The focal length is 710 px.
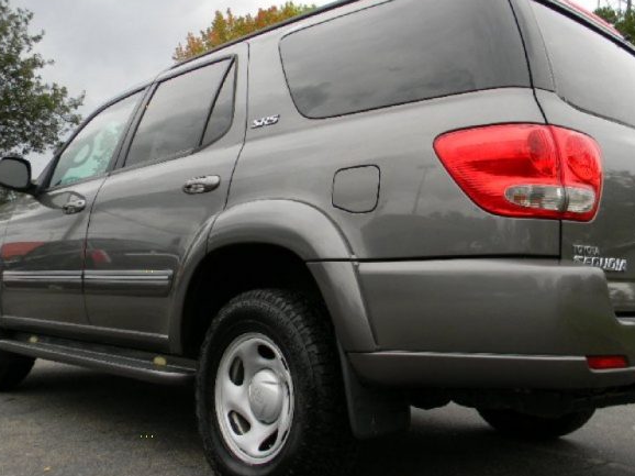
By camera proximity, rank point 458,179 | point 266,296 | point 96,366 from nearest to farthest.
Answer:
point 458,179 < point 266,296 < point 96,366

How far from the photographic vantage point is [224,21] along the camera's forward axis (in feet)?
106

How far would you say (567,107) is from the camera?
2229 mm

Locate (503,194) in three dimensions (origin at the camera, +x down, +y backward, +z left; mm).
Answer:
(-129, -2061, -548)

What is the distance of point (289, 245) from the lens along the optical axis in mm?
2483

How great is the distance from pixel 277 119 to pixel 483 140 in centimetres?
100

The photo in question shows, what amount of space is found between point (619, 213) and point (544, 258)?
0.35 meters

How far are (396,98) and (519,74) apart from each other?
1.41 ft

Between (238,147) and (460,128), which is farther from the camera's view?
(238,147)

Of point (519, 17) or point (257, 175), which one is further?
point (257, 175)

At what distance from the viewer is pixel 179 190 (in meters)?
3.11

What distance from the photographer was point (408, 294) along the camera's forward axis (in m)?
2.17

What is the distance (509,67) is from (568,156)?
36cm

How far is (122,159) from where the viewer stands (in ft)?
12.3

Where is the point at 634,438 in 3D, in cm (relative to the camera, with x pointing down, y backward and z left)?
(110, -386, -175)

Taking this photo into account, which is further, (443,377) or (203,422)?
(203,422)

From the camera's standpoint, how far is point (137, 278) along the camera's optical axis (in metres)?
3.26

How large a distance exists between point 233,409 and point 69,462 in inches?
36.2

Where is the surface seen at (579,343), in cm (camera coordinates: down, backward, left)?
(30, -197, -74)

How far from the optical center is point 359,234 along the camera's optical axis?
7.58ft

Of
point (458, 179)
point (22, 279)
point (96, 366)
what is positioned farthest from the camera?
point (22, 279)

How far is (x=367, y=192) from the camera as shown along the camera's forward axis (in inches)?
91.2

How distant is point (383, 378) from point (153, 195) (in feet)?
5.03
